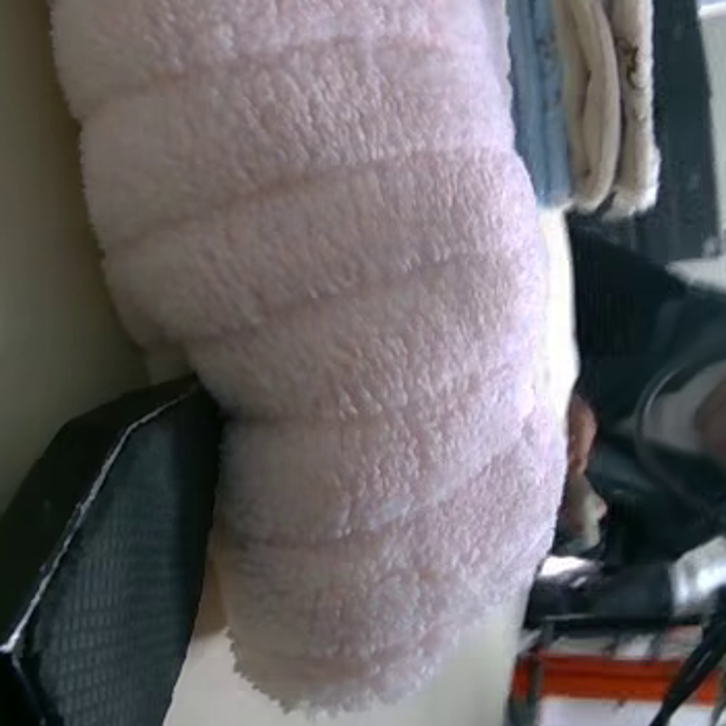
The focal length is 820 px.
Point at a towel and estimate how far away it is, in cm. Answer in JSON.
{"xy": [278, 1], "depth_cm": 7.8}
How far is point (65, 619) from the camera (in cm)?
6.1
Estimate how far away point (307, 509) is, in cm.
8.5
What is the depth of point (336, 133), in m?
0.08
